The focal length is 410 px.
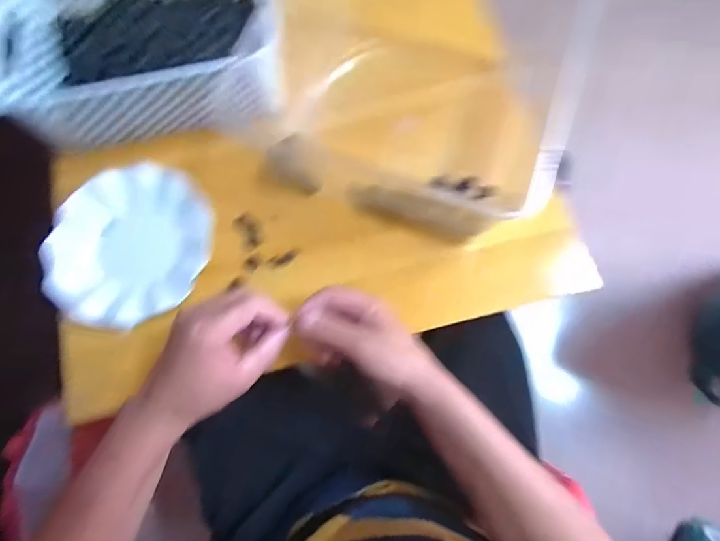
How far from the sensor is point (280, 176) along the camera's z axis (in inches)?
19.01

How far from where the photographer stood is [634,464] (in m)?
1.108

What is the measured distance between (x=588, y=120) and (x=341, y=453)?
1.334 m

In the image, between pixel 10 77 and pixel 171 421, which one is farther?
pixel 10 77

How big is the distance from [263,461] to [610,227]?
1267 millimetres

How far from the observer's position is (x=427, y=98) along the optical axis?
558mm

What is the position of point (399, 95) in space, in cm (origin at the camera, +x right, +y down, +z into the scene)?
(5.2, -23.5, 54.5)

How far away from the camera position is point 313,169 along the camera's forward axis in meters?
0.496

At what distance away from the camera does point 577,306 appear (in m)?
1.312

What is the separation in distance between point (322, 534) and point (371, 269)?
0.279 meters

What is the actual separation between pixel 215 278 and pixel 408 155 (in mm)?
294

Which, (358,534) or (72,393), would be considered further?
(72,393)

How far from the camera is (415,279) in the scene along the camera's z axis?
1.601 ft

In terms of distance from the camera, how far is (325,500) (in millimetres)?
470

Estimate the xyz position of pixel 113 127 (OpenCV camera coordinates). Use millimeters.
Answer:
(-295, -171, 491)

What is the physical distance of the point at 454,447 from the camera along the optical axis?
1.150 ft

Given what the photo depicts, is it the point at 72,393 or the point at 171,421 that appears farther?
the point at 72,393

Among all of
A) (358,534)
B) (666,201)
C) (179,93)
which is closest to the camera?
(358,534)

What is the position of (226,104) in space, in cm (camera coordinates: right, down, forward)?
(-15.5, -19.1, 47.2)

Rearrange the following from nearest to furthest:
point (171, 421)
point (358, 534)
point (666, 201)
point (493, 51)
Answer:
point (171, 421), point (358, 534), point (493, 51), point (666, 201)

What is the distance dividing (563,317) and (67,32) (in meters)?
1.383

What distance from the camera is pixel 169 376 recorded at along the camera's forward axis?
1.047 feet

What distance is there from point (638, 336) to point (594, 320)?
0.131m
